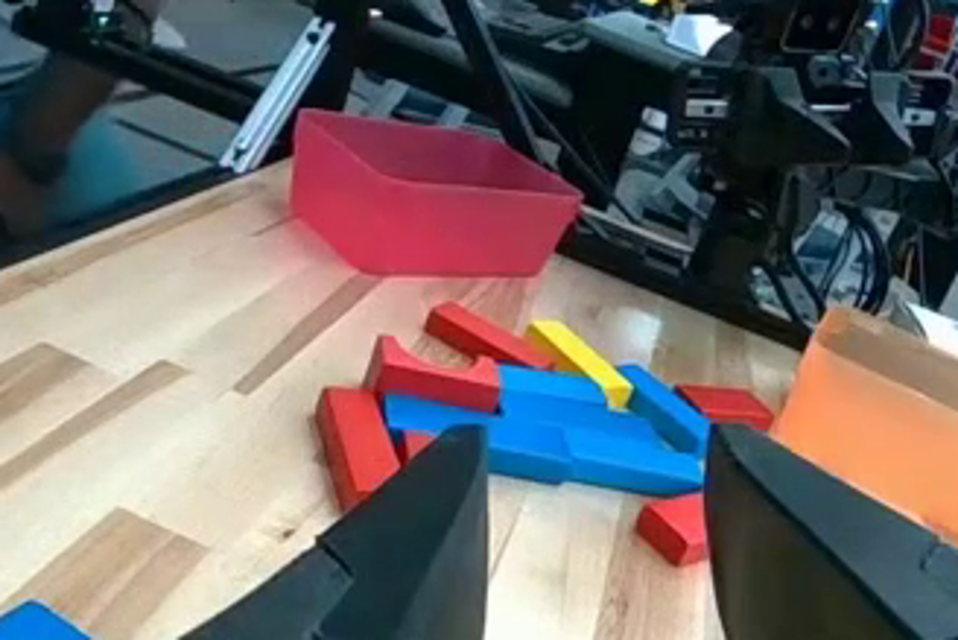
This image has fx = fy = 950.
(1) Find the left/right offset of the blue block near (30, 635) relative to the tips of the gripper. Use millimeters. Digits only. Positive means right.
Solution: -136
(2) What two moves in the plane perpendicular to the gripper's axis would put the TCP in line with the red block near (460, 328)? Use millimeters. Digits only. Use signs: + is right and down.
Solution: [-38, 145]
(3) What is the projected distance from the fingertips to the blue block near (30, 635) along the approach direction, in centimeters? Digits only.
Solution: 10.4
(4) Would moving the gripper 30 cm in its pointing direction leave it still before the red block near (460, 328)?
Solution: yes
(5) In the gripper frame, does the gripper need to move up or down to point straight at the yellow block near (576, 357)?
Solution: down
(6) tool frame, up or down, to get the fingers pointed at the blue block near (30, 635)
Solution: down
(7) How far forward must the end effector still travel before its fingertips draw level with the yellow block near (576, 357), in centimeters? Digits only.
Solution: 41.4
